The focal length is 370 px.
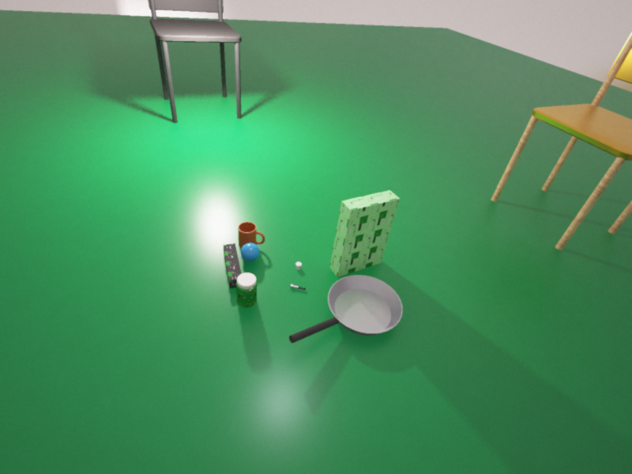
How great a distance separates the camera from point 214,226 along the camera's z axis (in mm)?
1445

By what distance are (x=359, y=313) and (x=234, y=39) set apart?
1649 mm

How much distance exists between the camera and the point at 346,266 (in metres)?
1.286

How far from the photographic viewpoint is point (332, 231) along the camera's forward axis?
1498mm

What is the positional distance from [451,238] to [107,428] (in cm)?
134.1

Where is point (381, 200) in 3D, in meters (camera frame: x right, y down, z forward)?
(0.210, -0.118, 1.177)

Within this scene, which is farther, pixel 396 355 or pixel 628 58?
pixel 628 58

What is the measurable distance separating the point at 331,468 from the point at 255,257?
0.689 meters

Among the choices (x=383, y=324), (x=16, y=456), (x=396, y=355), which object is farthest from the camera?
(x=383, y=324)

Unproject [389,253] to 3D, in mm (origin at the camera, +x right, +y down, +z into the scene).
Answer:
(290, 64, 1433)

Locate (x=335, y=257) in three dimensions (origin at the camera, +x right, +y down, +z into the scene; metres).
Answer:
(0.068, 0.070, 1.276)

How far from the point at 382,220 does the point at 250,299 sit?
505mm

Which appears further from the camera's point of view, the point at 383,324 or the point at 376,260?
the point at 376,260

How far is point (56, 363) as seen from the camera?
0.947 metres

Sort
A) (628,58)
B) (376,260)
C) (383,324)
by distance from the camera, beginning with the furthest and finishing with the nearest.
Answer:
1. (628,58)
2. (376,260)
3. (383,324)

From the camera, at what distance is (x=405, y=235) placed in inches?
60.44

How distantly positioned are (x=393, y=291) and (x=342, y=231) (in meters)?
0.267

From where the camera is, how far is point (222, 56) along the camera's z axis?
2.366 m

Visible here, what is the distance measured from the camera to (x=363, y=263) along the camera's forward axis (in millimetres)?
1326

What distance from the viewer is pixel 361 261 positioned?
4.312 feet

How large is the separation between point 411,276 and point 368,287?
0.641 ft

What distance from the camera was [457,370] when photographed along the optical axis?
105.8 cm
